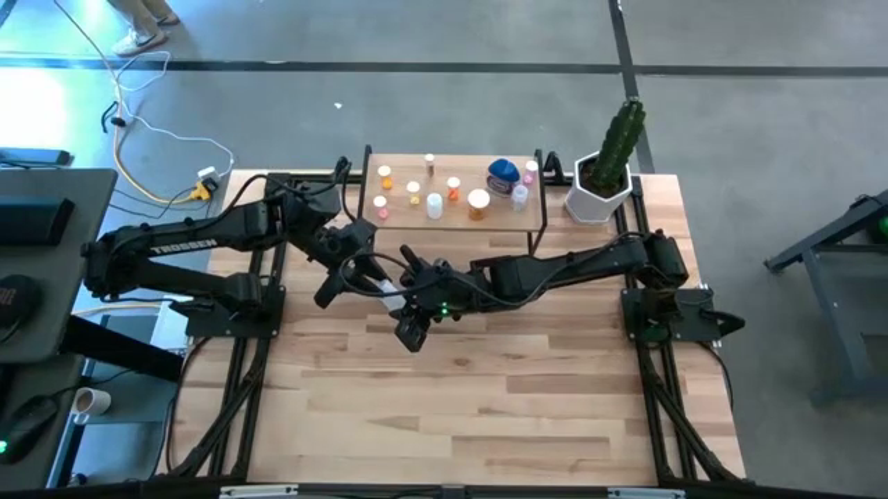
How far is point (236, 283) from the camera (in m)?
0.898
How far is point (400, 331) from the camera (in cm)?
70.1
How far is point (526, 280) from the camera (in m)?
0.650
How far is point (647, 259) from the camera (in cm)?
64.0
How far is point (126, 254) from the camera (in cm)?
65.1
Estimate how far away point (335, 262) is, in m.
0.755
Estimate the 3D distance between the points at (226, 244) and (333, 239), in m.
0.168
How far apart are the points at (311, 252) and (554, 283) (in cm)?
40.3
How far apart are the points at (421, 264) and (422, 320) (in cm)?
9.6
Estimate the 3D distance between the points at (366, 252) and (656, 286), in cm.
48.3
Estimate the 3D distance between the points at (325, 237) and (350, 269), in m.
0.068
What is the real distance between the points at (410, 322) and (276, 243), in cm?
24.9
